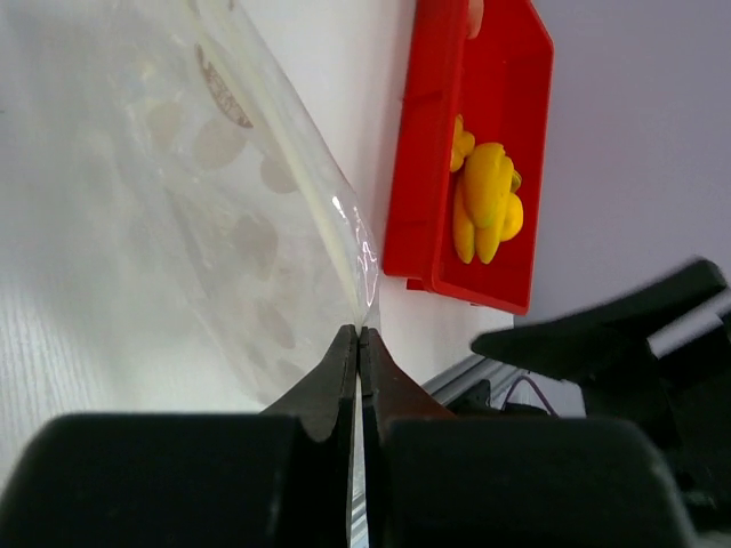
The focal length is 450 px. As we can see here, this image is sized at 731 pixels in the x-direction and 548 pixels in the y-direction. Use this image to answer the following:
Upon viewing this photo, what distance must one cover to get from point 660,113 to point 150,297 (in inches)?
30.75

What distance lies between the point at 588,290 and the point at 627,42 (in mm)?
416

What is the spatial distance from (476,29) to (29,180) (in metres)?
0.581

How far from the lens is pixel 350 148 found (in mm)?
458

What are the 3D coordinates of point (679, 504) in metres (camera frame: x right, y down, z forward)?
(0.021, 0.015, 0.030)

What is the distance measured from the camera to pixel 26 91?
0.247 metres

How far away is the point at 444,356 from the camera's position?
637 millimetres

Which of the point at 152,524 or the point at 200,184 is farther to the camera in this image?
the point at 200,184

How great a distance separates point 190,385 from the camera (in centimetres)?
33.2

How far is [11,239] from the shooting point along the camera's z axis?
24.4 centimetres

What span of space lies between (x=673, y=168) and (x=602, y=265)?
188mm

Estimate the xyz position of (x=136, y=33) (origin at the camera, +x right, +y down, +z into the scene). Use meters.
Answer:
(-0.151, -0.160, 0.288)

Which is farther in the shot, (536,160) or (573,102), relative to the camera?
(573,102)

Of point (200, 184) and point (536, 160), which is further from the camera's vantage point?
point (536, 160)

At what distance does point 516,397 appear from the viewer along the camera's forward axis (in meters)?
0.861

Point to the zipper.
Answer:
[308, 183]

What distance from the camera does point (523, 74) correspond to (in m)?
0.715

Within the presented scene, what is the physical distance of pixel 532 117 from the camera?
0.697 metres
